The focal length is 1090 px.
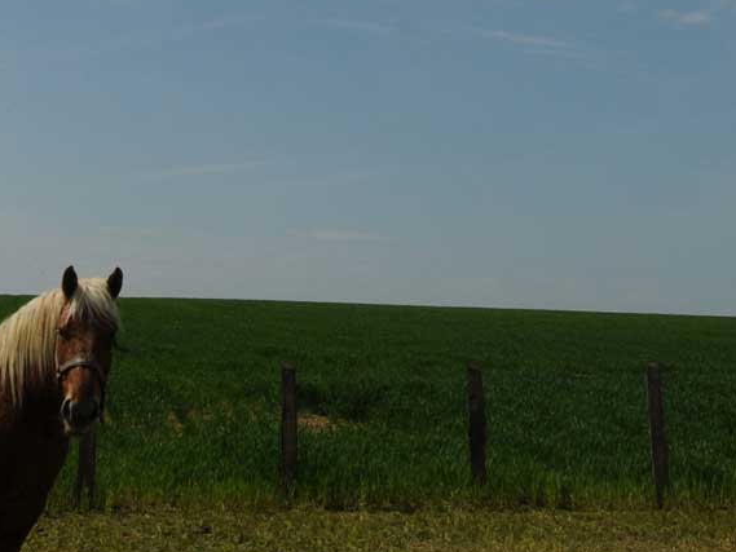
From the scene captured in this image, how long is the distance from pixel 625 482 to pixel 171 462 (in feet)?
19.5

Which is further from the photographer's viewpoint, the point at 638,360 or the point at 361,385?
the point at 638,360

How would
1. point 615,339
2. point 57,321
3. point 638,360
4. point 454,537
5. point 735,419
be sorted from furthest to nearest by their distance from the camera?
point 615,339 → point 638,360 → point 735,419 → point 454,537 → point 57,321

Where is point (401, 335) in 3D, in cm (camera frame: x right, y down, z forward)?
(146, 260, 4742)

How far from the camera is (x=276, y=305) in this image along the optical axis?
74.4m

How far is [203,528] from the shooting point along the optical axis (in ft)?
38.0

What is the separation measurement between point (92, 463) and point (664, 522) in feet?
22.0

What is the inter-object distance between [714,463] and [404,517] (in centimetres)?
534

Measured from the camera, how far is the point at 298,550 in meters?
10.7

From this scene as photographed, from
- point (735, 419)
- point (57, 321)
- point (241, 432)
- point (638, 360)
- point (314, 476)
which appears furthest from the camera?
point (638, 360)

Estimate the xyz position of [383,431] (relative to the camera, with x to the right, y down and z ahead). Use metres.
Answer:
(0.26, 2.63, 18.39)

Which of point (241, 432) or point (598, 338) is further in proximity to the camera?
point (598, 338)

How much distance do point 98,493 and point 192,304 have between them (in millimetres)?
55946

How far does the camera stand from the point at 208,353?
32.7m

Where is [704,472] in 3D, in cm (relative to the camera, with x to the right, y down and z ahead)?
(462, 270, 1490)

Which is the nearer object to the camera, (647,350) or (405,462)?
(405,462)

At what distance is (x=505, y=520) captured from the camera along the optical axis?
12.6 meters

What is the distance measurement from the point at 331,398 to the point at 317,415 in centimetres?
112

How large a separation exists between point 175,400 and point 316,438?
259 inches

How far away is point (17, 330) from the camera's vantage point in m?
6.04

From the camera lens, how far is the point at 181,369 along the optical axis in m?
27.2

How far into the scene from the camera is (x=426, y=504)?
44.1 feet

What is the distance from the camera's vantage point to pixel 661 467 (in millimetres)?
14132
